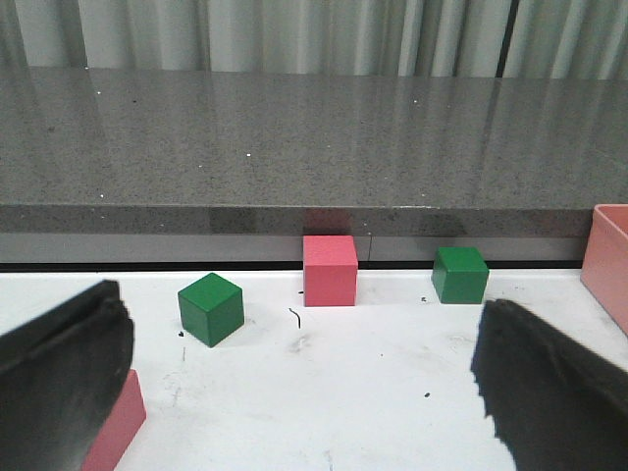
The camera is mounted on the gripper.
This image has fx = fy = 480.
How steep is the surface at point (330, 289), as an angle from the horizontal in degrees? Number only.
88

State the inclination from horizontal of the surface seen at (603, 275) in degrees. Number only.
86

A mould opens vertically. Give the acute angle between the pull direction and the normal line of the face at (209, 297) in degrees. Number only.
0

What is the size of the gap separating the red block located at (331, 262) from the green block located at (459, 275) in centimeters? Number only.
10

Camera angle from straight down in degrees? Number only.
57

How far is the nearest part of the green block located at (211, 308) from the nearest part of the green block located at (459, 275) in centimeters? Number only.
22

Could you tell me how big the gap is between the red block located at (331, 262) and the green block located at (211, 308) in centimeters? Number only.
7

